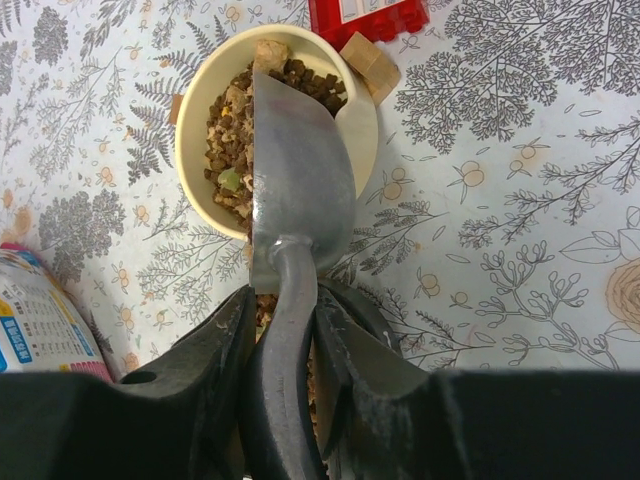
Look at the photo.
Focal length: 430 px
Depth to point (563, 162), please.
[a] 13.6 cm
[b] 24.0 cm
[b] 24.0 cm
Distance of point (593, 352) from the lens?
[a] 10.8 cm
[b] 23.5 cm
[b] 23.5 cm
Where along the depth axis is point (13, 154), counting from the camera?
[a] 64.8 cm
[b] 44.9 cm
[b] 44.9 cm
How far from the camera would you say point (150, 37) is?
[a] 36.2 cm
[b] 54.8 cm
[a] 36.2 cm
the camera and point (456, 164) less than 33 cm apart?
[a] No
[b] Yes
[b] Yes
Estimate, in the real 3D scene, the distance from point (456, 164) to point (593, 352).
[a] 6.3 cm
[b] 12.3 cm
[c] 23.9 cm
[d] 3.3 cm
[b] 12.3 cm
